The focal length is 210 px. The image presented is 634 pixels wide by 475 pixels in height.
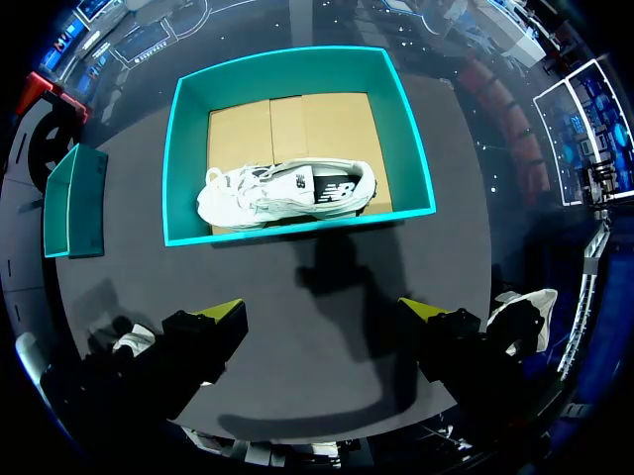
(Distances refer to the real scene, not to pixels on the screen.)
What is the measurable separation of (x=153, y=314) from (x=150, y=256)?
144mm

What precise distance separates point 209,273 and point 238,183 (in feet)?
0.657

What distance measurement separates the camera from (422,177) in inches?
10.07

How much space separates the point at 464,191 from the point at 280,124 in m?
0.428

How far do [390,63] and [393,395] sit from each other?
699 millimetres

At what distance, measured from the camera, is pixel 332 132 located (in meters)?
0.383

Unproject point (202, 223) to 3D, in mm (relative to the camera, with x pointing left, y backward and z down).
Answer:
(219, -343, -10)

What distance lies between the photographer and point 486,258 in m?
0.396

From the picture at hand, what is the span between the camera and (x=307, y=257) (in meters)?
0.378

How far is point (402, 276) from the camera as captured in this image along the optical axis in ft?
1.260

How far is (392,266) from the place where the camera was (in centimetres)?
38.4

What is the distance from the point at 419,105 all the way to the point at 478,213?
295 millimetres

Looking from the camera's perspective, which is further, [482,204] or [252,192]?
[482,204]

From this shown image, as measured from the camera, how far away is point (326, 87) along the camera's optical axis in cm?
36.5

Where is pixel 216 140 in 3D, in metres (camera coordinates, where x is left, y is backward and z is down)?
(0.219, -0.372, -0.185)

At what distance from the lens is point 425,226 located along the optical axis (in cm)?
39.0

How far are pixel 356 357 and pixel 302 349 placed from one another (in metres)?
0.113

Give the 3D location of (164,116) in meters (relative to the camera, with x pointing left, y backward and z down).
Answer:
(0.408, -0.375, -0.292)

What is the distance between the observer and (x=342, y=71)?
0.317m

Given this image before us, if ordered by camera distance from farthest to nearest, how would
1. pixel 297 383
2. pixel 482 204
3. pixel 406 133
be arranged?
pixel 482 204 > pixel 297 383 > pixel 406 133

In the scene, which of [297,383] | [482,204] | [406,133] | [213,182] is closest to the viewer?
[406,133]

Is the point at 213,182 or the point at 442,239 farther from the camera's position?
the point at 442,239

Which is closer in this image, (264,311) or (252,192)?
(252,192)
